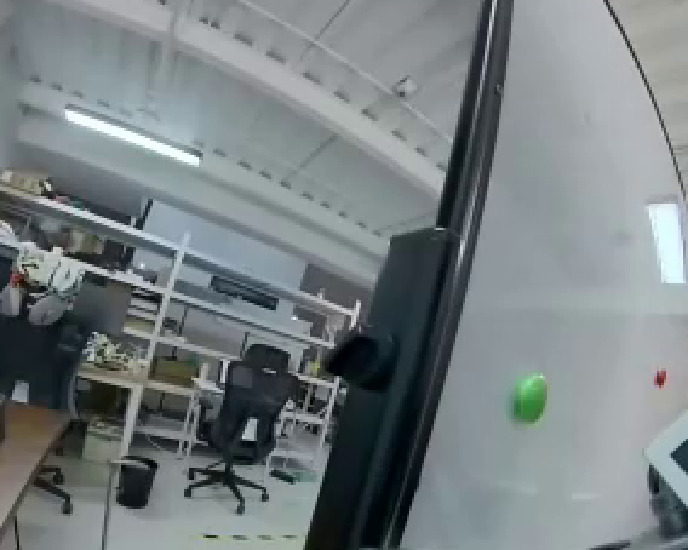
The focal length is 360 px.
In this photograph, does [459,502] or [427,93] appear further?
[427,93]

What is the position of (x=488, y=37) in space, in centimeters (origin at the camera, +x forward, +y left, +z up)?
(23.8, -9.7, 17.1)

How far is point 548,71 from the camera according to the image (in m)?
0.28

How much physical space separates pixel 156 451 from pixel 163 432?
1.153ft

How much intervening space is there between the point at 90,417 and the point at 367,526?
3.66 metres

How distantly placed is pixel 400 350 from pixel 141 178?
4971 millimetres

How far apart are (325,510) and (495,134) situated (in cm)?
23.1

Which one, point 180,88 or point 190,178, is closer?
point 180,88

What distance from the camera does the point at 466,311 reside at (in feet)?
0.61

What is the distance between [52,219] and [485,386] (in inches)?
184.45

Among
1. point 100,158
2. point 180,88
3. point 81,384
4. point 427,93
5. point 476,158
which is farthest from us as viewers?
point 100,158

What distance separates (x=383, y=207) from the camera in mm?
4558

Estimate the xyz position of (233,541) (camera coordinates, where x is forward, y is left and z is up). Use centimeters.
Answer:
(198.1, 77.8, -174.4)

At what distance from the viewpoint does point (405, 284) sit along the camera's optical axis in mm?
162

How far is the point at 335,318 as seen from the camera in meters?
5.42

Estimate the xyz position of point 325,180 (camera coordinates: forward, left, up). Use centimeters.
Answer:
(429.5, 21.0, 109.1)

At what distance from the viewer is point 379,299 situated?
170 millimetres

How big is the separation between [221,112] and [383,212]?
2180 millimetres

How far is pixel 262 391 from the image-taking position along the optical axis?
2.83m

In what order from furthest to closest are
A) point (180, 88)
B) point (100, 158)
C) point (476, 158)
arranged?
point (100, 158) > point (180, 88) > point (476, 158)

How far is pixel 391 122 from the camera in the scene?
10.034 ft

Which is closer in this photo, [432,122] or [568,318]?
[568,318]

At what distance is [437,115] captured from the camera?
2.82 meters
